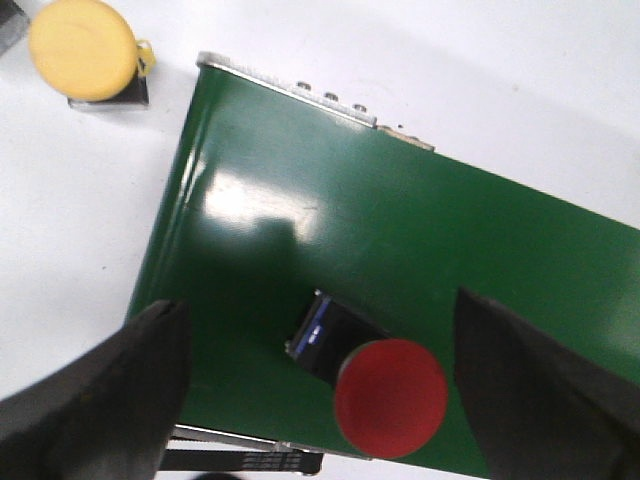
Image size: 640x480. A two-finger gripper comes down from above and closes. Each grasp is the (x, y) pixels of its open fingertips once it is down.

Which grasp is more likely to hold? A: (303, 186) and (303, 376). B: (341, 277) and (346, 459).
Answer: B

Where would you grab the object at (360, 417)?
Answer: [[306, 427], [423, 312]]

